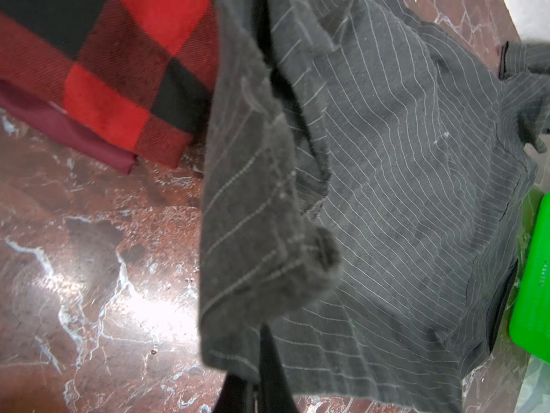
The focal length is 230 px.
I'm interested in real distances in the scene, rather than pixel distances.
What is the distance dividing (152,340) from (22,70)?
187 mm

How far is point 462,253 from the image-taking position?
0.385m

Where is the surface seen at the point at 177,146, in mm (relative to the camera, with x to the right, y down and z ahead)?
(-61, -34, 139)

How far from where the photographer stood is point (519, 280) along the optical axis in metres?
0.519

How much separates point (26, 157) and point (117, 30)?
0.340ft

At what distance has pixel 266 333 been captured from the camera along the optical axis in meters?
0.085

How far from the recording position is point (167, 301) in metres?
0.190

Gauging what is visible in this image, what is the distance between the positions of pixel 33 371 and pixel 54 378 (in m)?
0.014

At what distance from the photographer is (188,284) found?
198mm

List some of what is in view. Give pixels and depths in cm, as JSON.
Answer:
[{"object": "red-and-black plaid shirt", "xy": [89, 71], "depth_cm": 10.8}]

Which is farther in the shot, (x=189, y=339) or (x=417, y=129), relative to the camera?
(x=417, y=129)

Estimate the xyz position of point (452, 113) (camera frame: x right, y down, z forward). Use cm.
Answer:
(24.1, -11.9, 33.7)

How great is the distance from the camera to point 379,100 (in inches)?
9.55

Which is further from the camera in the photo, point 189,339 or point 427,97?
point 427,97

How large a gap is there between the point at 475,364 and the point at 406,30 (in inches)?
19.74

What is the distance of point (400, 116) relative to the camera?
26.6cm

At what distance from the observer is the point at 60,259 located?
0.153 meters
